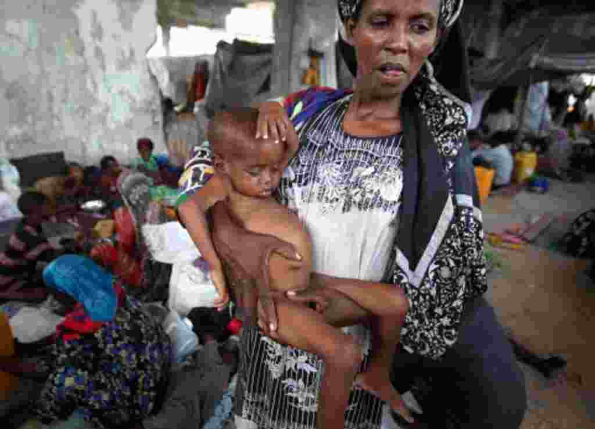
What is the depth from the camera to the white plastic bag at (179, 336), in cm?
288.3
